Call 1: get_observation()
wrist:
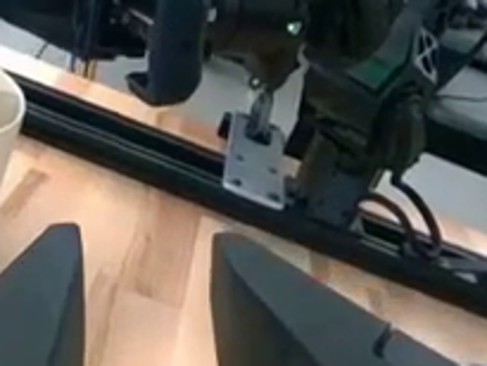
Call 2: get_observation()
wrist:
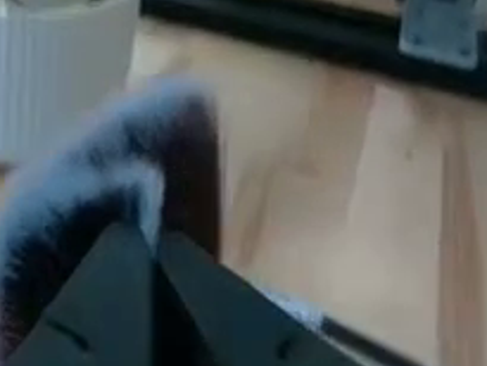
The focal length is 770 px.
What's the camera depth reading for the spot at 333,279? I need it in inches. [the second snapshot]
14

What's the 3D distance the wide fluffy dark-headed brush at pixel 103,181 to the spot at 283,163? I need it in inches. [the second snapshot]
13

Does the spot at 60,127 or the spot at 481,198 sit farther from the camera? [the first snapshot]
spot at 481,198

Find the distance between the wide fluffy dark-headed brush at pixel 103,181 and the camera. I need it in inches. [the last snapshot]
4

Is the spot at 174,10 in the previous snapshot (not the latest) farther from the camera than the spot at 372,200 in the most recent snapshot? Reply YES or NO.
NO

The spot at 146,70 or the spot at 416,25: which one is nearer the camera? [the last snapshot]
spot at 146,70

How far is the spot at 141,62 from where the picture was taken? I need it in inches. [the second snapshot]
20

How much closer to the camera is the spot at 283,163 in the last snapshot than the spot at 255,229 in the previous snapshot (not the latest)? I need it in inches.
7

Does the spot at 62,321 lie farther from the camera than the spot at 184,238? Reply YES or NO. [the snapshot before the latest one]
NO

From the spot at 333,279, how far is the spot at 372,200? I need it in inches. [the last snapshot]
3

